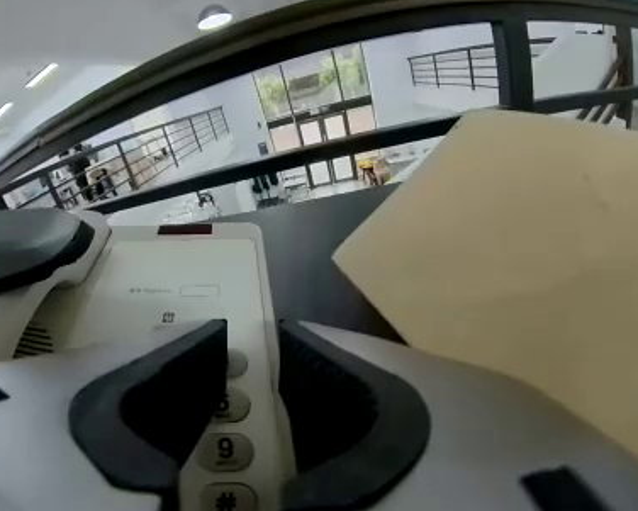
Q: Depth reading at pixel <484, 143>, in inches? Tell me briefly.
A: 6.0in from the camera.
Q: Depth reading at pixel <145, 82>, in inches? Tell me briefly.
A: 11.5in from the camera.
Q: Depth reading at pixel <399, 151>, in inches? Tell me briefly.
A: 260.5in from the camera.
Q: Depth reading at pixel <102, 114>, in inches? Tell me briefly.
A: 12.3in from the camera.
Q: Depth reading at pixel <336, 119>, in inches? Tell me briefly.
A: 252.0in from the camera.
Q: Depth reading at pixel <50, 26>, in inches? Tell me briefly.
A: 44.7in from the camera.
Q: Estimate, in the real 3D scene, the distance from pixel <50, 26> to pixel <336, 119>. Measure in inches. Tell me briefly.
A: They're about 255.8in apart.
